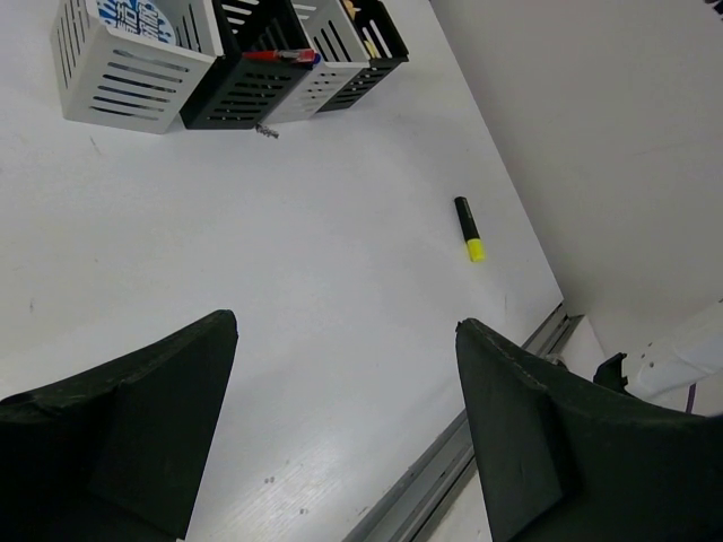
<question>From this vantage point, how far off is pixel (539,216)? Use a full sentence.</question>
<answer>Pixel (539,216) is at a depth of 0.91 m.</answer>
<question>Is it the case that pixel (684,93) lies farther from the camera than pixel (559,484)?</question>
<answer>yep</answer>
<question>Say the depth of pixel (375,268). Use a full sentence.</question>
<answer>The estimated depth of pixel (375,268) from the camera is 0.52 m.</answer>
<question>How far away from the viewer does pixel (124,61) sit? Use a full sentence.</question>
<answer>The distance from the camera to pixel (124,61) comes out to 0.29 m.</answer>
